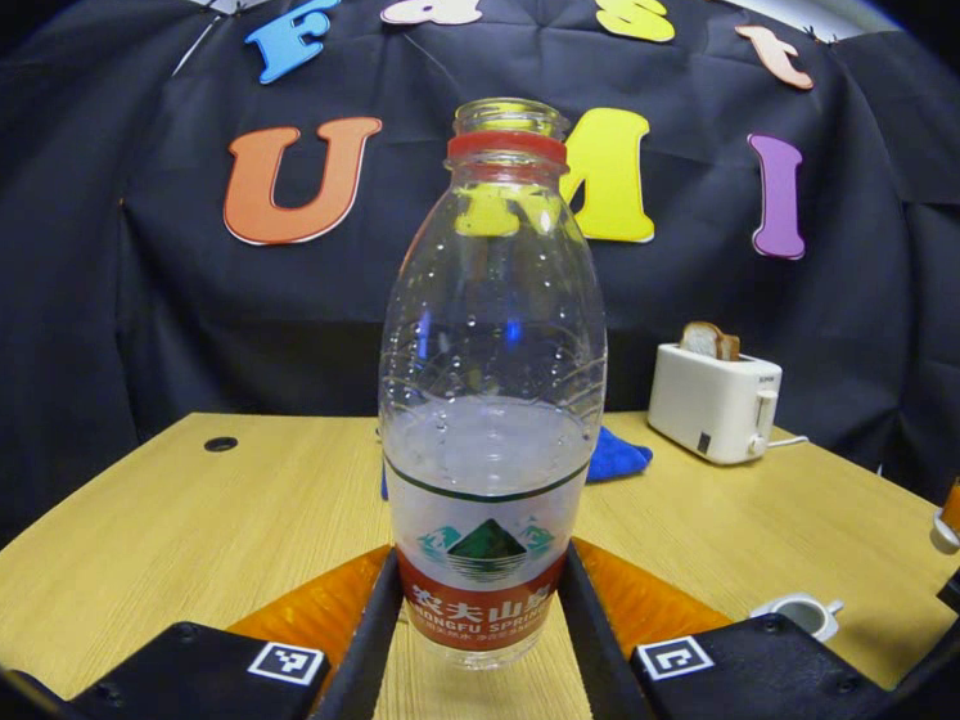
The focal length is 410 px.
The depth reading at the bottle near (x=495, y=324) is 8.8 centimeters.
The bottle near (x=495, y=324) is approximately 5.6 centimeters in width.
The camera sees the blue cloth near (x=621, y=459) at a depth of 47.9 centimeters.
